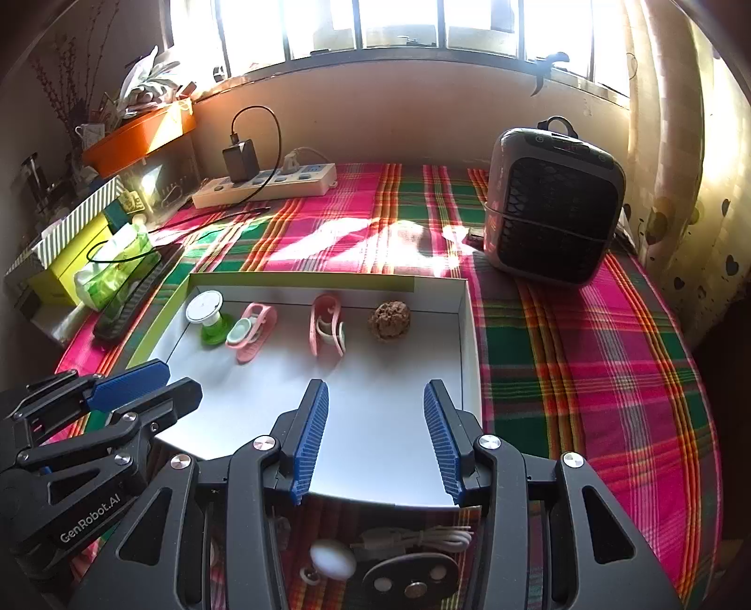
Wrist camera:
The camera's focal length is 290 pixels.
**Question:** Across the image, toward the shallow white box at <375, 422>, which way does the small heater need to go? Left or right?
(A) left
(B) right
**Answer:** (A) left

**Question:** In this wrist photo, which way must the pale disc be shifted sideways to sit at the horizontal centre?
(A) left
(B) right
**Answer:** (B) right

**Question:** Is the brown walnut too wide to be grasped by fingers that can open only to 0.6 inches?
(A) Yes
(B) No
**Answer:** (A) Yes

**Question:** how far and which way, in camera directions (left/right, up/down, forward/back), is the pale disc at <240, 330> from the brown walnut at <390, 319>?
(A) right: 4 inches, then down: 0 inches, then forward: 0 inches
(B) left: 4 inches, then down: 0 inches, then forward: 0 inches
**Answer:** (B) left: 4 inches, then down: 0 inches, then forward: 0 inches

